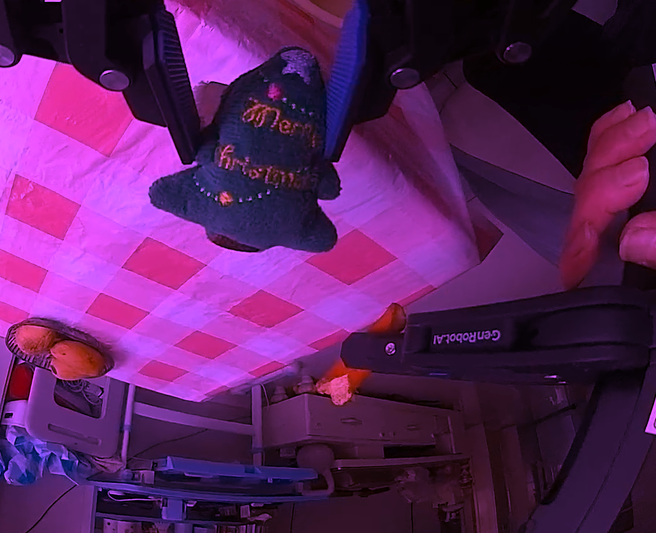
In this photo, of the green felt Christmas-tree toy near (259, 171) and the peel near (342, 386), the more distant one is the peel.
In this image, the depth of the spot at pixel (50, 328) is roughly 35.0cm.
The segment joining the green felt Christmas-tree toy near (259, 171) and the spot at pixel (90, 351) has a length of 41.5cm.
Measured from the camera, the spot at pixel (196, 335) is 41.2cm away.
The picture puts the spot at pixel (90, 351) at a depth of 39.8cm.
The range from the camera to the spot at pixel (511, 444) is 380.9cm.
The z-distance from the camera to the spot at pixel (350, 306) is 38.5cm.
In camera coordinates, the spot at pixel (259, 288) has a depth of 34.6cm.
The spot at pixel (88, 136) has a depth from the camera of 19.1cm.
